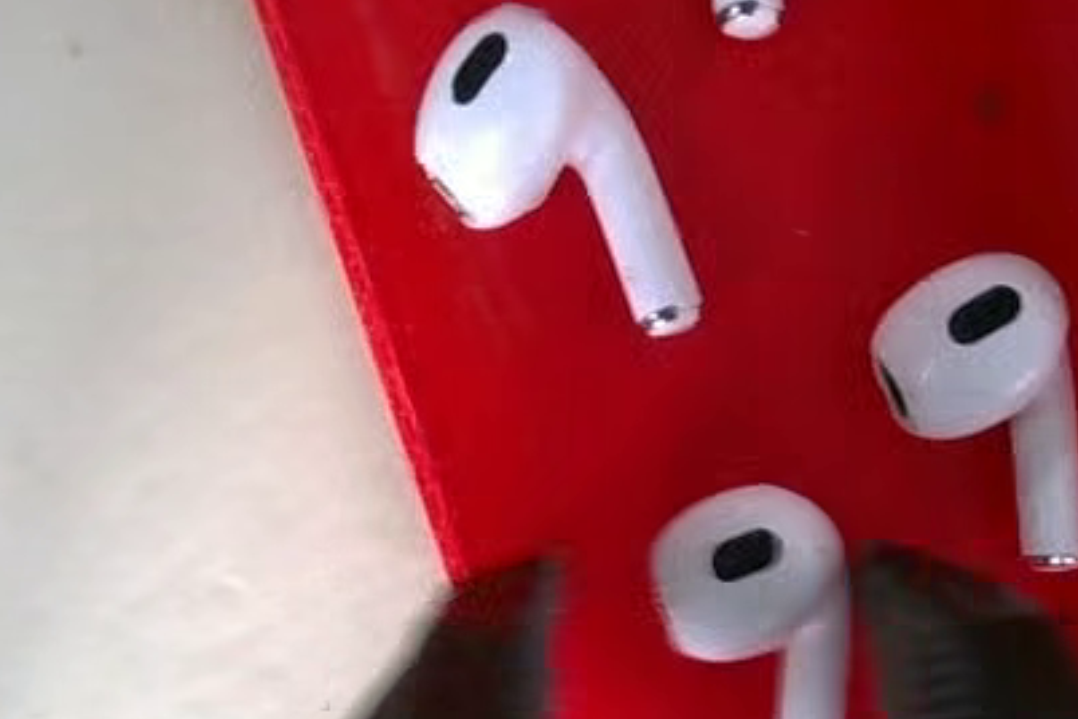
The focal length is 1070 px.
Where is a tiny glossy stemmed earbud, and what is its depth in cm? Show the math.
Location: (746, 570)
Endpoints: (671, 643), (848, 643)
Size in pixels = 848 - 671 = 177 px
Physical size ≈ 1.9 cm
Depth = focal length × physical size / size in pixels = 1070 × 1.9 / 177 = 11.5 cm
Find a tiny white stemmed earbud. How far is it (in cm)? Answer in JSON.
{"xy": [969, 347], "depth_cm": 10.7}
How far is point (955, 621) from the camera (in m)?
0.078
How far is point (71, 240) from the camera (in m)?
0.128
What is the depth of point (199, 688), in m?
0.133
